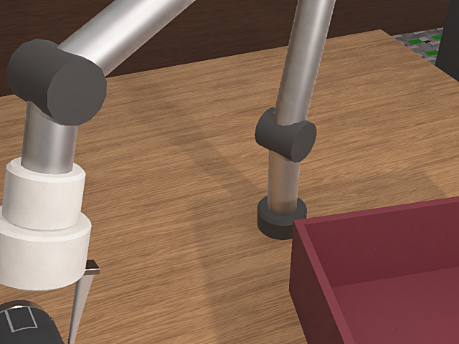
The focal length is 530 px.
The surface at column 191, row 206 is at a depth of 80.4 centimetres.
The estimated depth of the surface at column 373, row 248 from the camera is 64.0 centimetres.
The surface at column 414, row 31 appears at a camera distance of 322.5 centimetres.
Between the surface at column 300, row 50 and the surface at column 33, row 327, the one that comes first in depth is the surface at column 33, row 327.
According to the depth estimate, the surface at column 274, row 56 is 119.9 centimetres from the camera.
